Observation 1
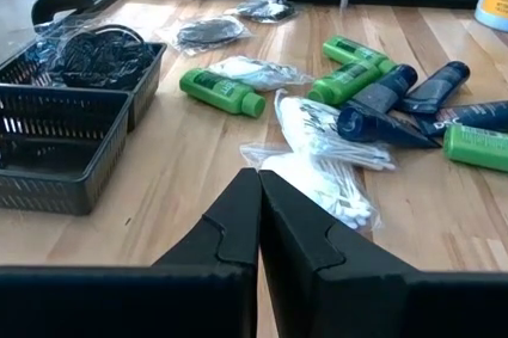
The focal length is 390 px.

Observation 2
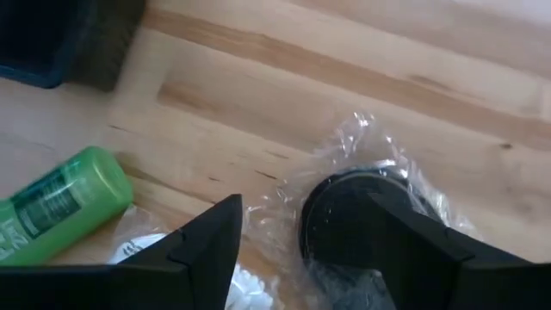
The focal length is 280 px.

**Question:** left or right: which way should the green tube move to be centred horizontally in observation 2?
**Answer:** right

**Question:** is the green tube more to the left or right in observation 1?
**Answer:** right

